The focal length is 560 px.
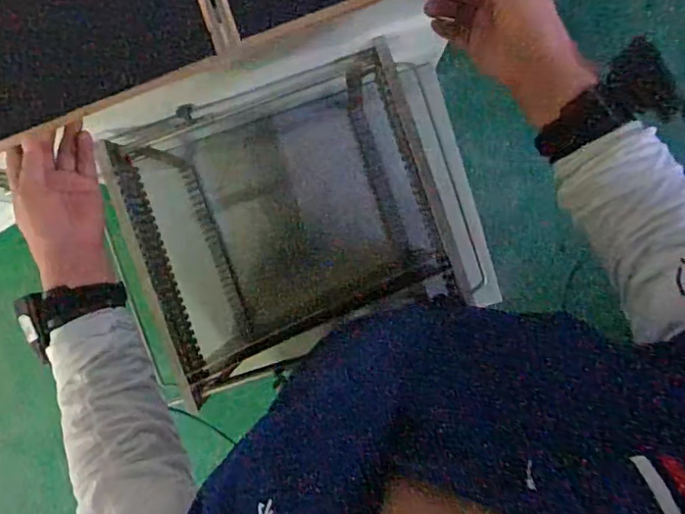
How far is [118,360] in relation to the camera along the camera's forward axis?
0.506 m

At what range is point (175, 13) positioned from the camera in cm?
54.3

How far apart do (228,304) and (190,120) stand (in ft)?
1.228

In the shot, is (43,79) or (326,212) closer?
(43,79)

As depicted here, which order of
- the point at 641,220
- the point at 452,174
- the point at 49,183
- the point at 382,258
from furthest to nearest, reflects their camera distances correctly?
the point at 382,258 > the point at 452,174 > the point at 49,183 > the point at 641,220

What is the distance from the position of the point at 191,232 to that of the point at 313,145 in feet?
0.935

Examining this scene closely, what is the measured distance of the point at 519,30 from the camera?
51.9cm

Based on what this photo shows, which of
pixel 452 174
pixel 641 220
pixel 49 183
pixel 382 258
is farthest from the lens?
pixel 382 258

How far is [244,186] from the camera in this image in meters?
1.017

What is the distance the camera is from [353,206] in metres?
0.988

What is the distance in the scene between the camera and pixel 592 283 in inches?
20.70

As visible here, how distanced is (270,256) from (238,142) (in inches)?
8.49

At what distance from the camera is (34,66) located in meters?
0.558

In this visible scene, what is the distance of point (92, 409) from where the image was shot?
1.559 ft

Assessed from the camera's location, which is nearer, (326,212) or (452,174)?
(452,174)

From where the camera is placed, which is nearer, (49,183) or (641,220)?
(641,220)

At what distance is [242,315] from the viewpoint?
104.2 cm

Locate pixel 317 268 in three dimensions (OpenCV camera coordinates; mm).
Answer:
(-48, 21, 1023)

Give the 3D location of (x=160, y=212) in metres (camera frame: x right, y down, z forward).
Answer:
(-0.347, -0.085, 1.039)

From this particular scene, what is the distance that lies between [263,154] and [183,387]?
1.425 feet

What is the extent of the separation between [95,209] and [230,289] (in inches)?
19.33

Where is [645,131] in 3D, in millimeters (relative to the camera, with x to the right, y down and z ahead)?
(244, -101, 471)

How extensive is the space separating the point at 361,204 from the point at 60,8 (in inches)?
21.95
